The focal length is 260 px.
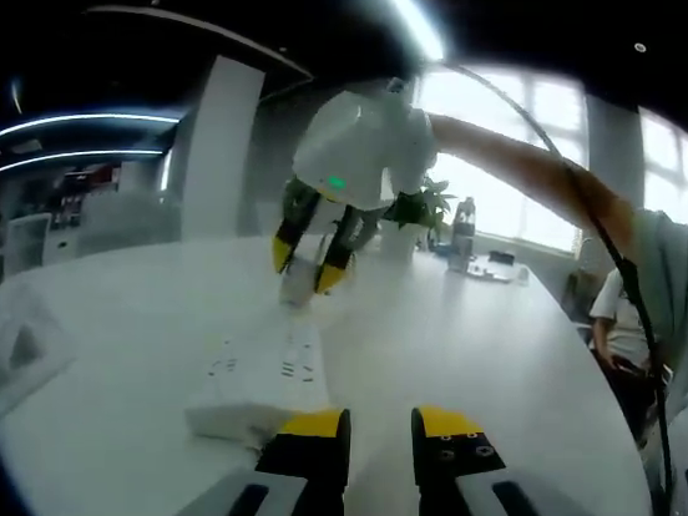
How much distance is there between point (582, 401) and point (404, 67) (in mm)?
2979

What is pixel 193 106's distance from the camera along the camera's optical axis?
7.191 ft

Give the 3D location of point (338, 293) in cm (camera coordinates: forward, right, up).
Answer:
(43.5, -0.9, -5.8)

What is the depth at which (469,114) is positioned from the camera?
2005mm

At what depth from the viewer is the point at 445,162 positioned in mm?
2203

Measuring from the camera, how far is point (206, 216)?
2.557m

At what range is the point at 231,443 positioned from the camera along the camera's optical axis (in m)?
0.121

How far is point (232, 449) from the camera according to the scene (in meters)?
0.117

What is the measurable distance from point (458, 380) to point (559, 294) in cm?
226.9

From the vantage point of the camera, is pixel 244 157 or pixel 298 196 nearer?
pixel 298 196

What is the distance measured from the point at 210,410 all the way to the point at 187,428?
0.107ft

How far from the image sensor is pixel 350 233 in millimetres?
270

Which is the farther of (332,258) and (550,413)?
(332,258)

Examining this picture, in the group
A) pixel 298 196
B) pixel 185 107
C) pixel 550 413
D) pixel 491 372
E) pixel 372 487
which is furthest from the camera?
pixel 185 107

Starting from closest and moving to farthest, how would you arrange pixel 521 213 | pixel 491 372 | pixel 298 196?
1. pixel 491 372
2. pixel 298 196
3. pixel 521 213

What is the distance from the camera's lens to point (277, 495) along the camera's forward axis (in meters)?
0.045

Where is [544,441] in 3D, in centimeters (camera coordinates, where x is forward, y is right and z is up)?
(12.0, 15.0, -13.7)

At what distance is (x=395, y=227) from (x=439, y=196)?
0.210 metres

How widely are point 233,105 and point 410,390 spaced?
3.177 m

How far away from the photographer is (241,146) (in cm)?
269.3

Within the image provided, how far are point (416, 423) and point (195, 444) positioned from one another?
0.132 meters

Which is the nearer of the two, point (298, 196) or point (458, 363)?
point (458, 363)

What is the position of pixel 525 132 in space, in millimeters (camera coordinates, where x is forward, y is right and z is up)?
(1750, 1545, 1176)
